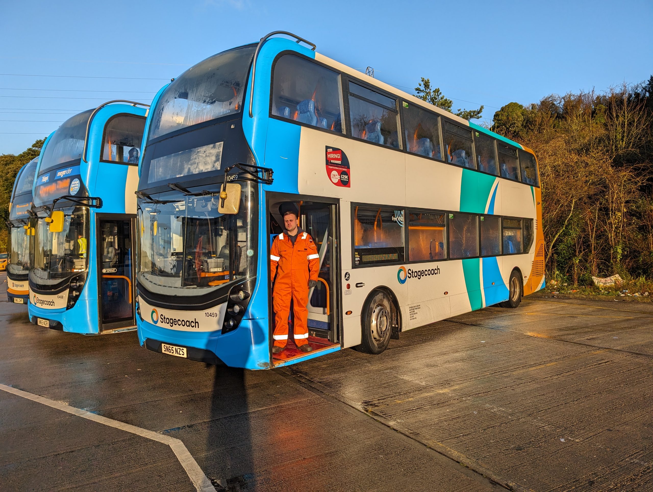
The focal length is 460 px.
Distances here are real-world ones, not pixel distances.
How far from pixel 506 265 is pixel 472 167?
3.01m

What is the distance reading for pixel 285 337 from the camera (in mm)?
6039

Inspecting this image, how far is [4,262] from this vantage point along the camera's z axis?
32.9m

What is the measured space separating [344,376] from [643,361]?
4530 millimetres

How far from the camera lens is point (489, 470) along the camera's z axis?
3754 millimetres

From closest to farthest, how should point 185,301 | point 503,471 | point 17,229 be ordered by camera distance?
point 503,471
point 185,301
point 17,229

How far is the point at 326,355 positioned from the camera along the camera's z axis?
7891 mm

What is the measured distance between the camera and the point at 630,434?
4.43 m

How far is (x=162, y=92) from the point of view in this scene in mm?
7000

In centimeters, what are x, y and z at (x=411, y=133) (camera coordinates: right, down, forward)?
(157, -208, 859)

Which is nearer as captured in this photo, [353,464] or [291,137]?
[353,464]

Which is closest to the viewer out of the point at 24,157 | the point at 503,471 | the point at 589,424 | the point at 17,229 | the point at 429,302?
the point at 503,471

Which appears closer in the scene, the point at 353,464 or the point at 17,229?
the point at 353,464

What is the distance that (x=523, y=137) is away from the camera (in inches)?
1040

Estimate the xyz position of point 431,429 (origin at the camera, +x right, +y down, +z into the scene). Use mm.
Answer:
(1037, 1819, 4594)

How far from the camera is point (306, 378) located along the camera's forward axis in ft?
21.1

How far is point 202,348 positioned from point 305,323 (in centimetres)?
146

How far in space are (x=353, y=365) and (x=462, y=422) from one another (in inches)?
97.5

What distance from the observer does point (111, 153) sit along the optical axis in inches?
352

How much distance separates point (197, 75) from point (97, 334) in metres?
5.12

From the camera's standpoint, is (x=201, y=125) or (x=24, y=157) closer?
(x=201, y=125)

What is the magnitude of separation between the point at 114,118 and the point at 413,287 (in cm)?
663

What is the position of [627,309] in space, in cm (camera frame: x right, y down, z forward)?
(798, 167, 1230)
